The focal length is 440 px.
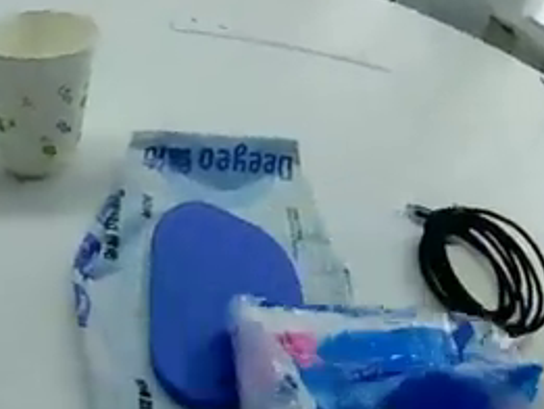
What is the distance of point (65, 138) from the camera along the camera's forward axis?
224 millimetres

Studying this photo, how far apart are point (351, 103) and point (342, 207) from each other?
180 mm

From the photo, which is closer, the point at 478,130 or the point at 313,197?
the point at 313,197

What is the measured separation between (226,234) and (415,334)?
4.36 inches

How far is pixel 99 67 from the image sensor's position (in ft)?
1.14

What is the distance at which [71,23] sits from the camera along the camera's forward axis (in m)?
0.22

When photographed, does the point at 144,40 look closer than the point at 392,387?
No

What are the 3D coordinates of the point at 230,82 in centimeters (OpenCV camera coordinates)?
(-3.7, -11.2, 38.9)

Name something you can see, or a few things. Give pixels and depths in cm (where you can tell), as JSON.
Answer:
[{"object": "flat wipes pack", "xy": [178, 320], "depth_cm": 18.1}, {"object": "black cable coil", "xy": [482, 261]}]

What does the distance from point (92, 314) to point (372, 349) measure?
0.11 metres

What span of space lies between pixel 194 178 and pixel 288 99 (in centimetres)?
17.5

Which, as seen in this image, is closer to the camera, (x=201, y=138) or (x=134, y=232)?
(x=134, y=232)

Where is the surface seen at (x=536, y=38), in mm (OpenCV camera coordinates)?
(1732, -1188, 2411)

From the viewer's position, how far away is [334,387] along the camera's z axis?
0.13m

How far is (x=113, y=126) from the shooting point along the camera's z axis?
28.8 cm

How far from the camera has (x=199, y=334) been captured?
0.18 metres

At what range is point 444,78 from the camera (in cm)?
67.5

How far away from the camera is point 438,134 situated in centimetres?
46.2
